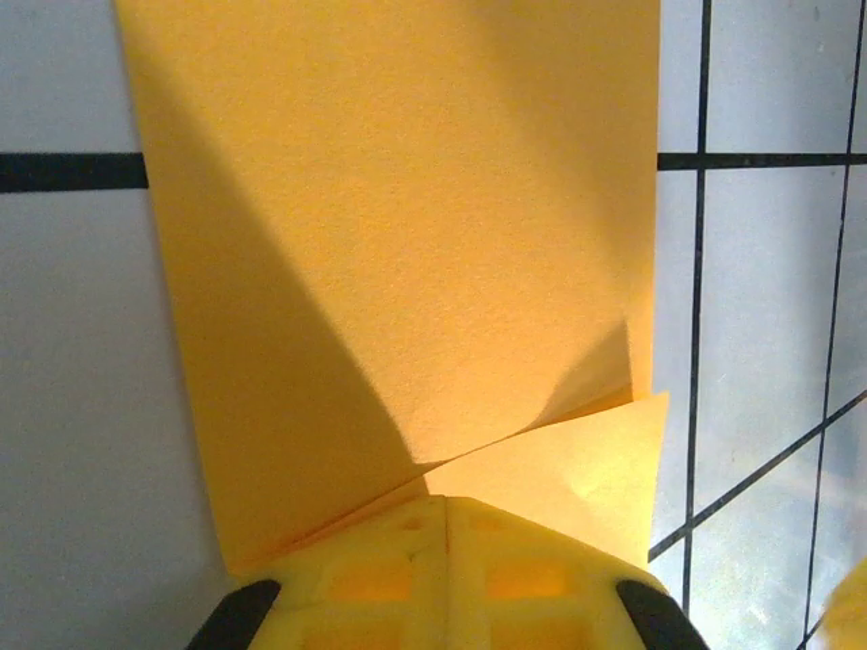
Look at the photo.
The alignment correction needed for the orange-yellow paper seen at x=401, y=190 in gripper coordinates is 6 mm left and 55 mm up.
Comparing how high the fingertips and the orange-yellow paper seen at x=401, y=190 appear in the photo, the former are lower.
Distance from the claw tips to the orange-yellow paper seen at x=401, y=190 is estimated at 57 mm.
